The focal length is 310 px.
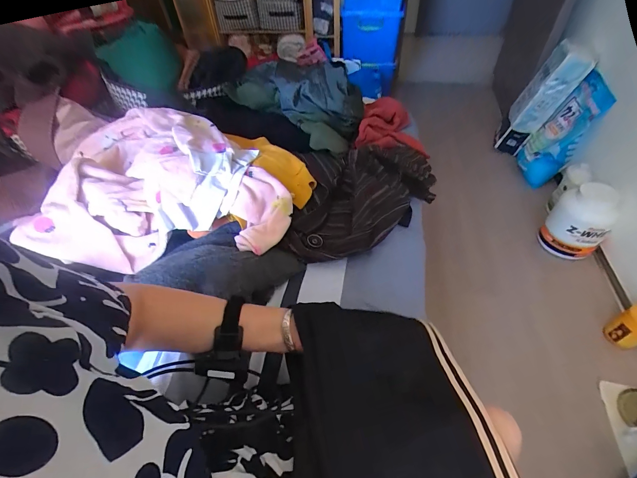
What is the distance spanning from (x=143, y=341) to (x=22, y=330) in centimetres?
24.9

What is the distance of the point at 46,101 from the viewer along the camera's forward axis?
786 mm

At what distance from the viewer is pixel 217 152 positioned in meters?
0.651

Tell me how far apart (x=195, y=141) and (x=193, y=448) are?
57.6 centimetres

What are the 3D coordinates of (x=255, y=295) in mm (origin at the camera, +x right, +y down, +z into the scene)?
(-107, 96, 525)

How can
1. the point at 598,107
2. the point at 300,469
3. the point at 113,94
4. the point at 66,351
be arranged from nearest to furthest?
the point at 66,351 < the point at 300,469 < the point at 113,94 < the point at 598,107

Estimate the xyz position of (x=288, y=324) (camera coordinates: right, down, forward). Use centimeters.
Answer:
(-4.1, 11.7, 42.1)

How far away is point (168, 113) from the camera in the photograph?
0.711 m

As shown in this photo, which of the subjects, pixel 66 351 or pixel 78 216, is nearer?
pixel 66 351

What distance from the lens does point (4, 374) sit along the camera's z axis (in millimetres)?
155

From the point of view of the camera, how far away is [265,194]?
0.650m

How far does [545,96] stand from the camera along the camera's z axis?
146.8cm

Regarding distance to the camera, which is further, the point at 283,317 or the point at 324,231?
the point at 324,231

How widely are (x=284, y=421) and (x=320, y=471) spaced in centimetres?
6.7

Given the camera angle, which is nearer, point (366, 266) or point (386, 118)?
point (366, 266)

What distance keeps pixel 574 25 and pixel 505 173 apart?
68.5 centimetres

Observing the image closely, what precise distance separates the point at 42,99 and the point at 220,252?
0.657 meters

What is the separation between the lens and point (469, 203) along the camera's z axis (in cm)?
151.8

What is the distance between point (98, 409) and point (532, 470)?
48.46 inches

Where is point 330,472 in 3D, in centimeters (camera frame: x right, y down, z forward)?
(1.4, 27.0, 35.7)

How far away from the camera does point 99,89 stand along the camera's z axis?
34.49 inches

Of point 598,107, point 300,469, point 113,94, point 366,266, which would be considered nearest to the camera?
point 300,469

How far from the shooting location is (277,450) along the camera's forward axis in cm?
36.2
